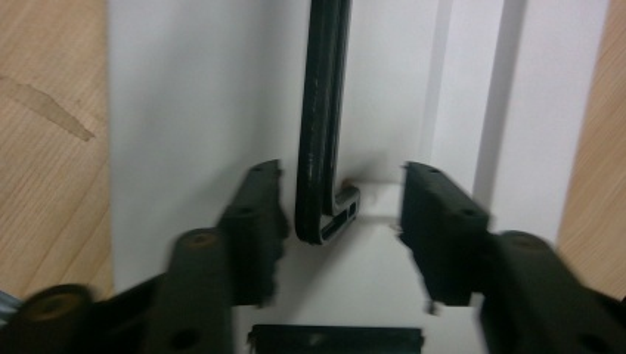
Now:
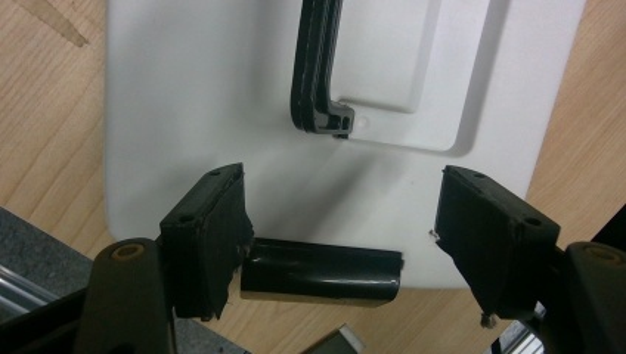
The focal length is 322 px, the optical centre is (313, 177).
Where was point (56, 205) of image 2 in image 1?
hidden
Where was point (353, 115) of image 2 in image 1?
[359, 195]
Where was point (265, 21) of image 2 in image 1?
[262, 108]
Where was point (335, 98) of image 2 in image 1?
[340, 181]
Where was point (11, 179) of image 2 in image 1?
[26, 271]
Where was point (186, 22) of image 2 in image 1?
[184, 118]
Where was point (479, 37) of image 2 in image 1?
[485, 101]
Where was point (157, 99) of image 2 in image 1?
[160, 195]
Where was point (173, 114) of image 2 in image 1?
[177, 208]
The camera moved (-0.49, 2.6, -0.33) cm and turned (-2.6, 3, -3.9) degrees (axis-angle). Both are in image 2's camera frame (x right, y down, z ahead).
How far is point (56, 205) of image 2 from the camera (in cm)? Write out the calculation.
Match in image 1: hidden, so can't triangulate
Depth by eye ~ 14.4 cm
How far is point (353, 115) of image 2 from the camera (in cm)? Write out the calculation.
Match in image 1: (359, 195)
Lens distortion: small
With the camera's turn undone = (359, 195) rotated by (2.6, -3, 3.9) degrees = (341, 183)
Shift in y = 183 - 115 = 68 px
Pixels from centre = 183 - 177 = 6 px
Depth = (focal length * move down - pixels from centre * move ahead) / shift = (322 * 2.6 - 6 * (-0.33)) / 68 = (837.2 - (-1.98)) / 68 = 839.18 / 68 = 12.3 cm
